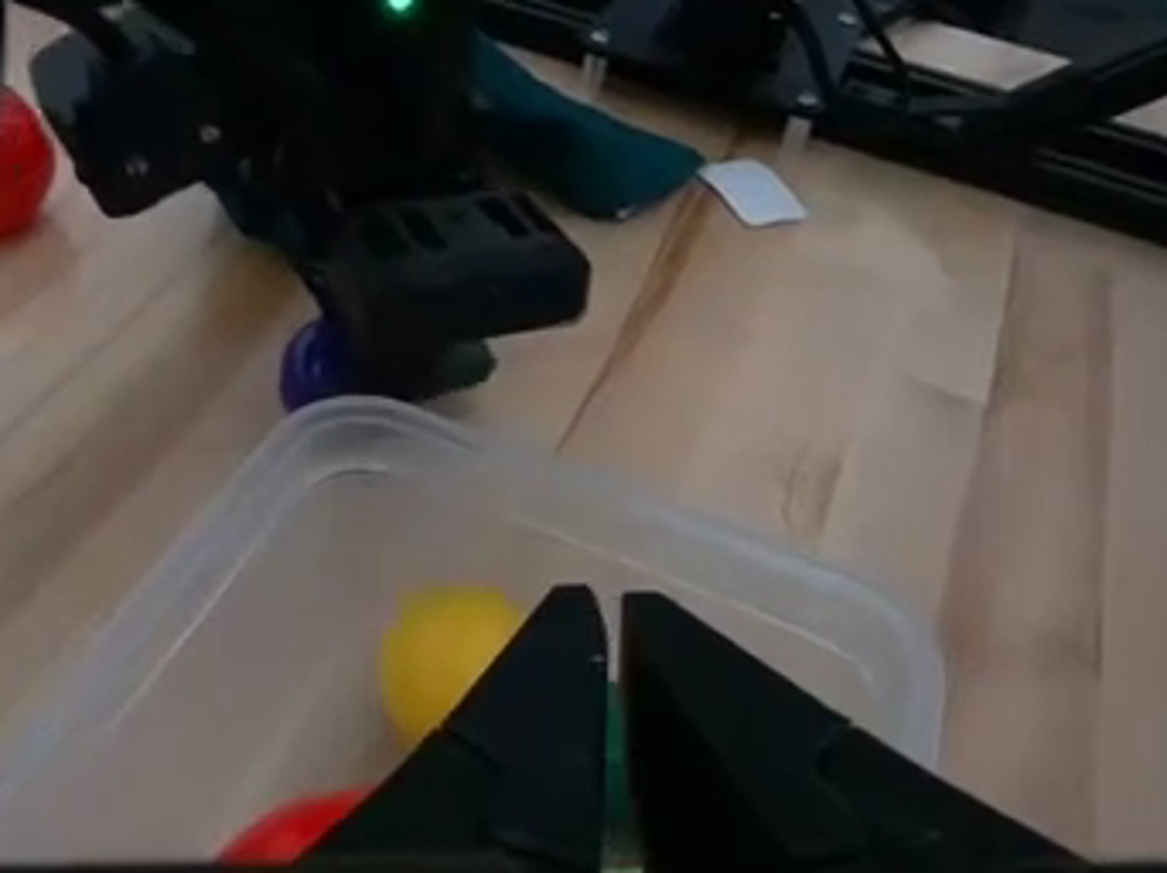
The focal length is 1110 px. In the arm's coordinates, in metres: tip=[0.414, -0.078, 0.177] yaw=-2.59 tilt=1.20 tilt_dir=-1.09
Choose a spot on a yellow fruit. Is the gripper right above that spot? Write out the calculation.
Yellow fruit: pixel (455, 625)
Going straight down, the gripper lands: below the image
Gap right in the image ~ -0.003 m
Gap up in the image ~ 0.108 m
Image right, in the arm's axes = (cos(yaw), sin(yaw)) = (cos(-2.59), sin(-2.59)) = (-0.852, -0.524)
Image up, in the arm's axes = (-sin(yaw), cos(yaw)) = (0.524, -0.852)
Move = gap right * image right + gap up * image up = -0.003 * (-0.852, -0.524) + 0.108 * (0.524, -0.852) = (0.059, -0.090) m
Target = tip + move = (0.414, -0.078) + (0.059, -0.090) = (0.473, -0.168) m
Distance to move = sqrt(0.059**2 + (-0.090)**2) = 0.108 m
Lined up (within 0.02 m)? 0.108 >= 0.02, so no
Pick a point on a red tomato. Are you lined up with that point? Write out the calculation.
Red tomato: pixel (15, 172)
Going straight down, the gripper lands: below the image
Gap right in the image ~ -0.174 m
Gap up in the image ~ 0.308 m
Image right, in the arm's axes = (cos(yaw), sin(yaw)) = (cos(-2.59), sin(-2.59)) = (-0.852, -0.524)
Image up, in the arm's axes = (-sin(yaw), cos(yaw)) = (0.524, -0.852)
Move = gap right * image right + gap up * image up = -0.174 * (-0.852, -0.524) + 0.308 * (0.524, -0.852) = (0.310, -0.171) m
Target = tip + move = (0.414, -0.078) + (0.310, -0.171) = (0.724, -0.249) m
Distance to move = sqrt(0.310**2 + (-0.171)**2) = 0.354 m
Lined up (within 0.02 m)? 0.354 >= 0.02, so no
